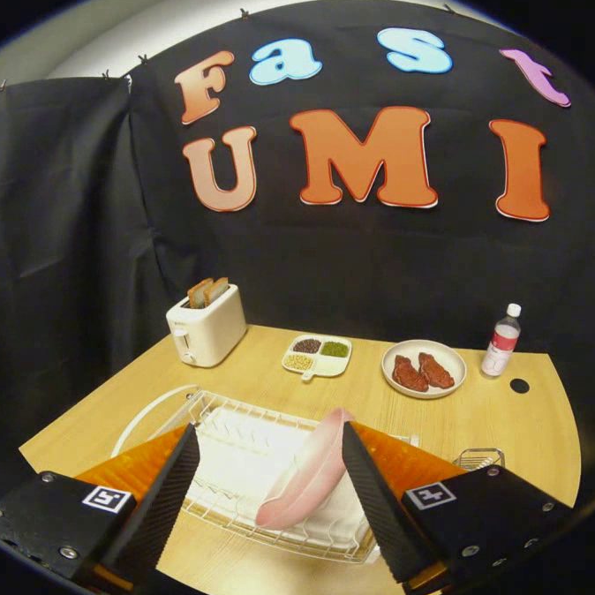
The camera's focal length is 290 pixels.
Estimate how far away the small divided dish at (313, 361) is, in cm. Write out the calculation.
Actual size ≈ 15.9 cm
Edge pixels: (284, 355), (348, 362)
Apparent size = √((348 − 284)² + (362 − 355)²) = 64 px
Depth = focal length × actual size ÷ apparent size = 290 × 15.9 ÷ 64 = 72.0 cm
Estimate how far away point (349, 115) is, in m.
0.549
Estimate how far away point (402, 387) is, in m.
0.526
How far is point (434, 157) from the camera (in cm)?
50.7
